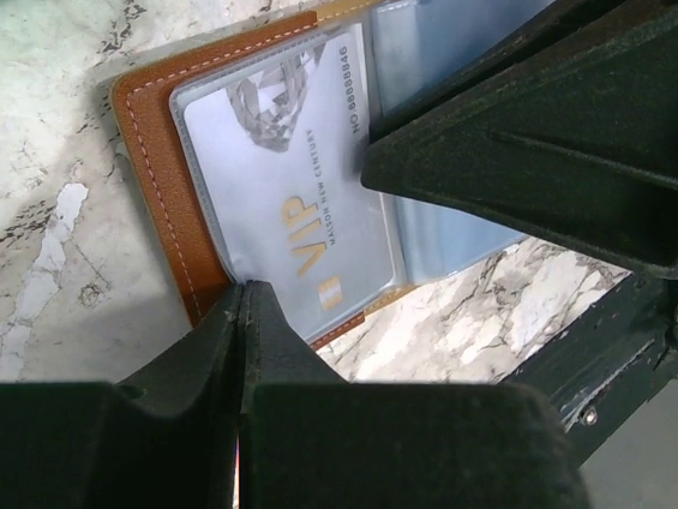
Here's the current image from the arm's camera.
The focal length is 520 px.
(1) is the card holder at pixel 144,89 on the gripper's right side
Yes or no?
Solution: No
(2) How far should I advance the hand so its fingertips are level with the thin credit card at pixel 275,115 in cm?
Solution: In the gripper's forward direction, the gap from the tips to the thin credit card at pixel 275,115 measures 2.7 cm.
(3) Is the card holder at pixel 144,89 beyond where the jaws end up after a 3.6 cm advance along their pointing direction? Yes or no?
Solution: No
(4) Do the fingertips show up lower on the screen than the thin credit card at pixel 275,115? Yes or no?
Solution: Yes.
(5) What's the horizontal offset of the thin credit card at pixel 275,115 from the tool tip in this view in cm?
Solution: The lateral shift required before the jaws line up with the thin credit card at pixel 275,115 is 0.9 cm to the right.
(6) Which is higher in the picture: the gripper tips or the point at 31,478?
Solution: In the picture, the gripper tips appear higher than the point at 31,478.
